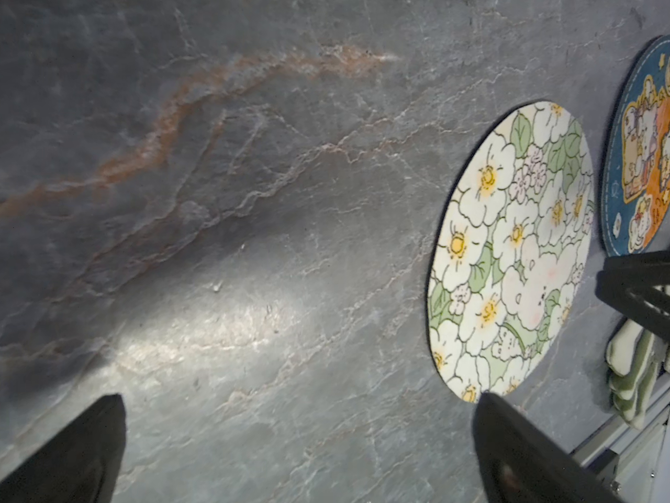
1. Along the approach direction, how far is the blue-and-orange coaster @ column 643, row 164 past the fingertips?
Approximately 8.5 inches
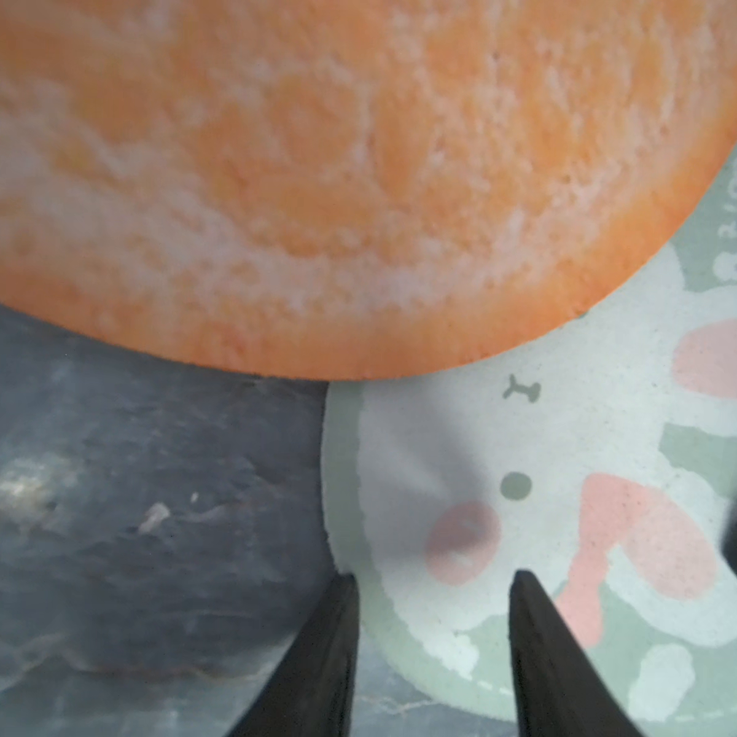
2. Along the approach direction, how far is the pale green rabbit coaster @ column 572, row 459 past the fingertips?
Approximately 0.8 inches
